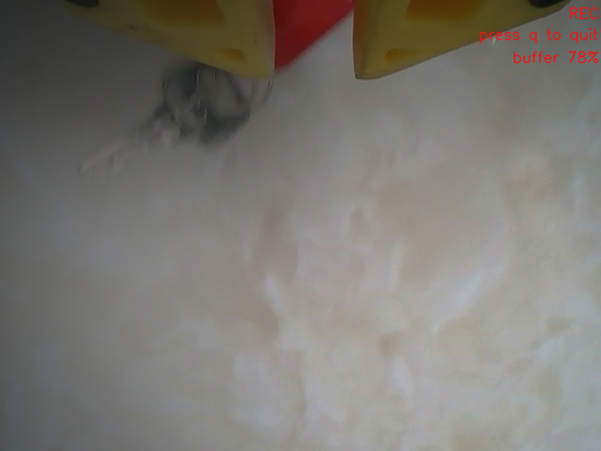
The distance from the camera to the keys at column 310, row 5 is 5.4 inches.
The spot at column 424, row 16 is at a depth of 2.8 inches.
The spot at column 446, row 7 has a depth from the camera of 2.8 inches.
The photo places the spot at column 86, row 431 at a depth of 6.9 inches.
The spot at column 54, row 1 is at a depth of 5.0 inches.
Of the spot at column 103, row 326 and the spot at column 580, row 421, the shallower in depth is the spot at column 103, row 326.
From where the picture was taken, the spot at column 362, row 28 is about 3.2 inches away.
